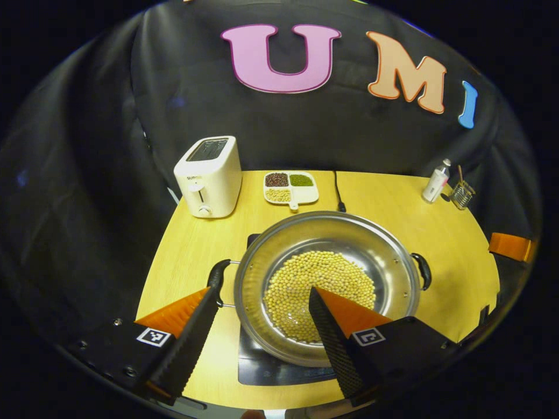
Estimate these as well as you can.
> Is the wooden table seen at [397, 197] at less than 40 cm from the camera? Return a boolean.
False
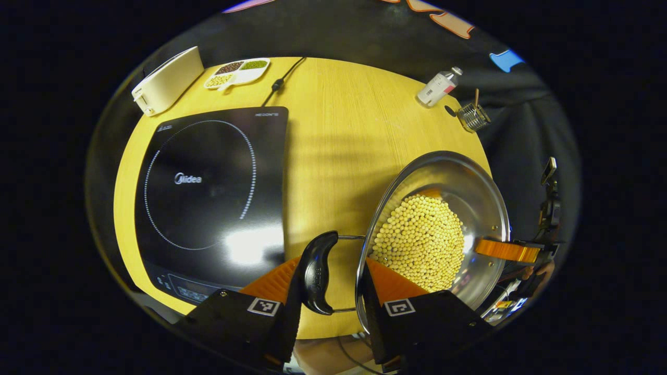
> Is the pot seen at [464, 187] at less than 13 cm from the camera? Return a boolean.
False
